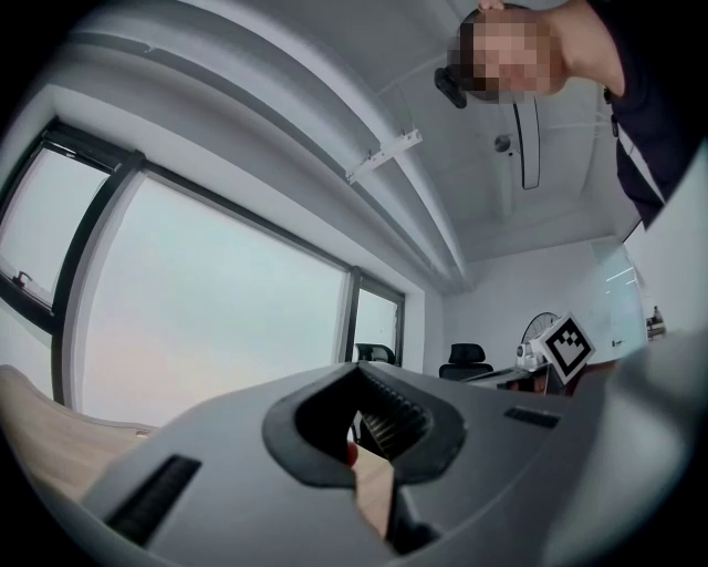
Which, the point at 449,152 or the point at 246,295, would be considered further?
the point at 449,152

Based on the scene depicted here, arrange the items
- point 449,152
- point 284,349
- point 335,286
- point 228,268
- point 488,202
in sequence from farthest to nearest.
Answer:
point 488,202, point 449,152, point 335,286, point 284,349, point 228,268

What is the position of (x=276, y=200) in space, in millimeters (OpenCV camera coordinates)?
(-390, -399, 720)

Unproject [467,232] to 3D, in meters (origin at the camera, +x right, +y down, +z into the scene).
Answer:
(2.062, -0.939, 2.684)

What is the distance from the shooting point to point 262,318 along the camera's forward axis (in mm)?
858

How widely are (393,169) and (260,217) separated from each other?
835 mm

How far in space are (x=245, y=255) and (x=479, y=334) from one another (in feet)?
9.412

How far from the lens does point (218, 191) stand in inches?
25.24

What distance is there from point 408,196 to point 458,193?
174.2cm

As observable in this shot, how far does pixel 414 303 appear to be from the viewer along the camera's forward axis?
6.111 feet

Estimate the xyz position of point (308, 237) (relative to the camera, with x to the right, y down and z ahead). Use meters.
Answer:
(-0.312, -0.294, 1.042)

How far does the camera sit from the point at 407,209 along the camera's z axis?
100.6 centimetres

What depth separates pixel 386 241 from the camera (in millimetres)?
1355

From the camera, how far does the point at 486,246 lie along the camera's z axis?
238.9 centimetres

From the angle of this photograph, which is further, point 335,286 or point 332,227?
point 335,286

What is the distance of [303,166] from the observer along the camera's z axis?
30.42 inches

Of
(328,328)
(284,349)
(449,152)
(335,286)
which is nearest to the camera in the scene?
(284,349)

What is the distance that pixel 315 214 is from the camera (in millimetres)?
815

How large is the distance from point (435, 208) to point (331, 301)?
974 mm

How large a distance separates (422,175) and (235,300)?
46.09 inches

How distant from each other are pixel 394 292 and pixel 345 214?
1.131 m

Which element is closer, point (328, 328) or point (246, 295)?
point (246, 295)

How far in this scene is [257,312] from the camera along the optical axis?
33.07 inches
